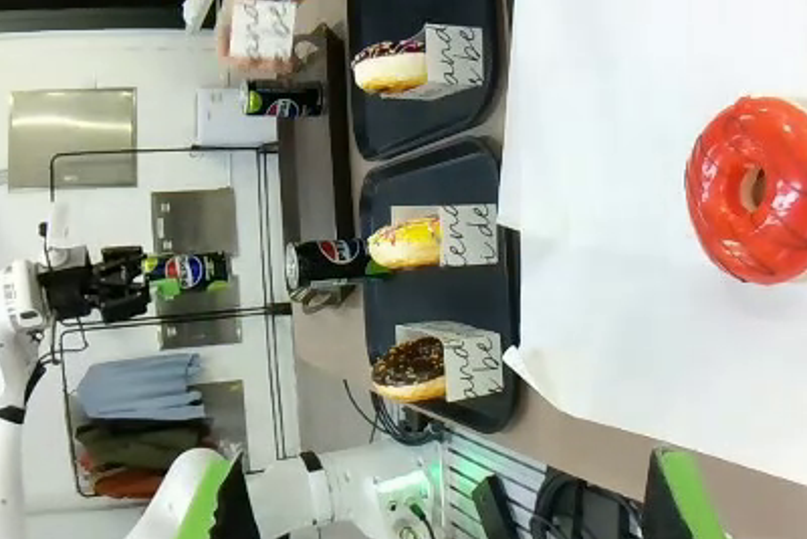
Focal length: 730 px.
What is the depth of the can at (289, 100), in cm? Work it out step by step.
Actual size: about 11.3 cm
Edge pixels: (243, 100), (321, 100)
Size in the image = 321 - 243 = 78 px
Depth = focal length * actual size / size in the image = 730 * 11.3 / 78 = 105.8 cm
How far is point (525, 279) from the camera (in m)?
0.533
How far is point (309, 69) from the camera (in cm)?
107.0
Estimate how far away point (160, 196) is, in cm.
455.6
